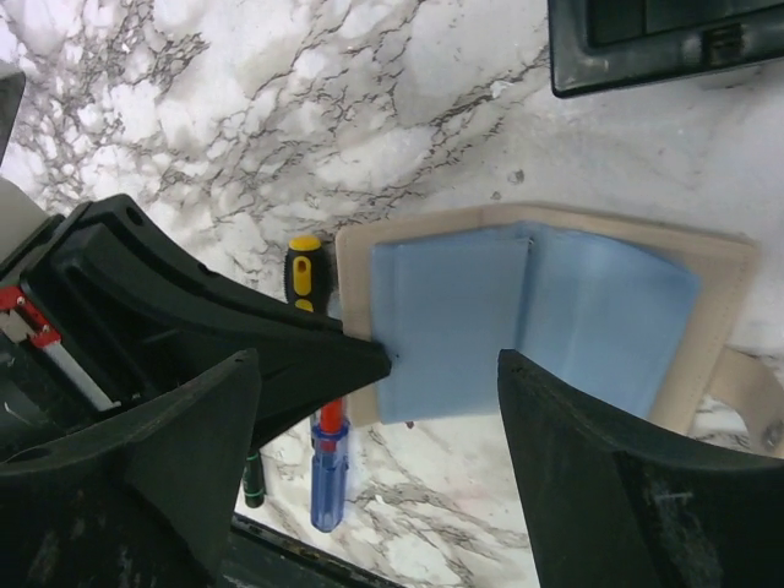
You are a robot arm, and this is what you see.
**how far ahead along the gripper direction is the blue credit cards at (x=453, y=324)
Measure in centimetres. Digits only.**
3.8

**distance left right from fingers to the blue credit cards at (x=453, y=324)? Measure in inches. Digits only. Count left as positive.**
-1.2

